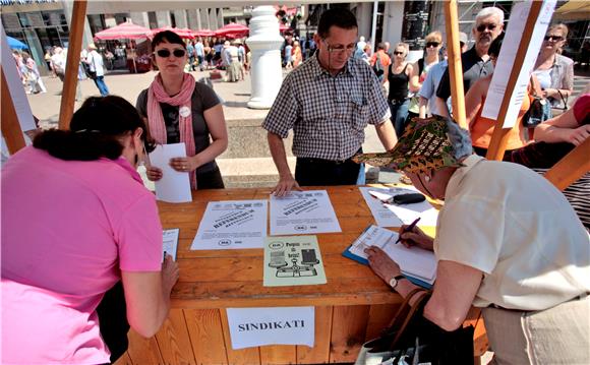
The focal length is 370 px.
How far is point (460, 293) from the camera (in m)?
1.06
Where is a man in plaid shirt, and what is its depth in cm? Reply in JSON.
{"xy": [328, 110], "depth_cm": 187.6}
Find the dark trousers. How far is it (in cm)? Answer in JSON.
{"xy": [326, 172], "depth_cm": 199.9}
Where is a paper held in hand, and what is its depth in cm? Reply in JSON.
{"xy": [398, 252], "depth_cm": 134.2}
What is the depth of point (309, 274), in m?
1.26
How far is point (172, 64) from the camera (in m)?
1.73
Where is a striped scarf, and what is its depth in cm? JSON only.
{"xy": [182, 121], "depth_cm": 176.4}
